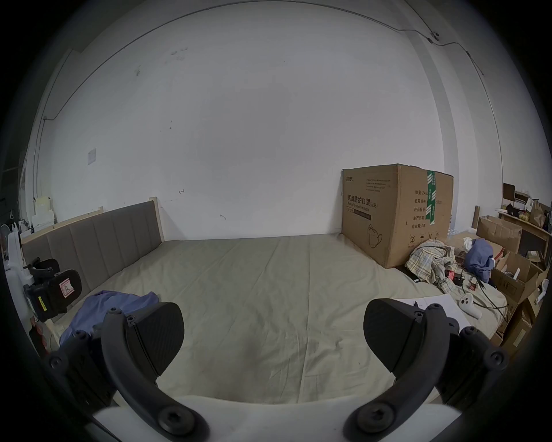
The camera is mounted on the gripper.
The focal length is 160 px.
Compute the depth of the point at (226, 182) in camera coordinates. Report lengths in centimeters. 113.1
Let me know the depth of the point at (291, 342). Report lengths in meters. 0.354
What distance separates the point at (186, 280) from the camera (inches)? 25.3
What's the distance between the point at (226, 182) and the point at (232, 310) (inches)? 35.4
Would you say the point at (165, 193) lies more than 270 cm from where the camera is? no
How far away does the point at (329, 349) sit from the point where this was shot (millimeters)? 318
